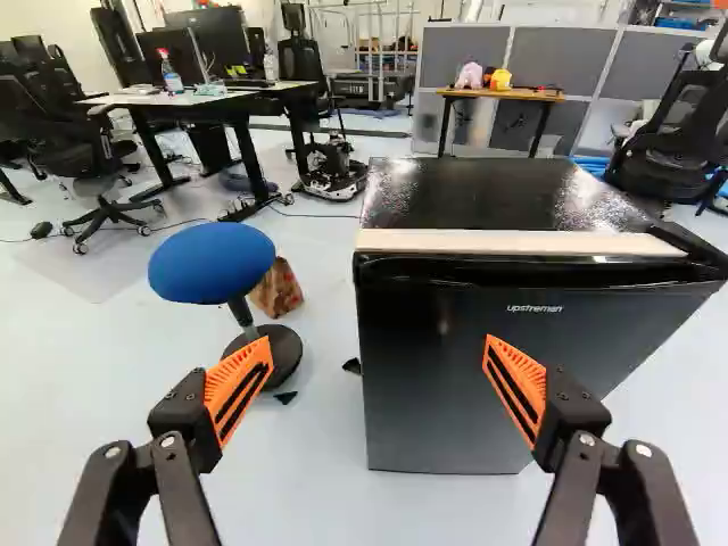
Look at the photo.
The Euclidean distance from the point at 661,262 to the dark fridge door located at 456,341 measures 0.26 m.
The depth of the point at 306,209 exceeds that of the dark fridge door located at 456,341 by 1.79 m.
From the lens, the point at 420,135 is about 3.22 m away.
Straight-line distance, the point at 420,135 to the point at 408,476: 3.38 m.
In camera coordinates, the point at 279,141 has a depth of 3.74 m.
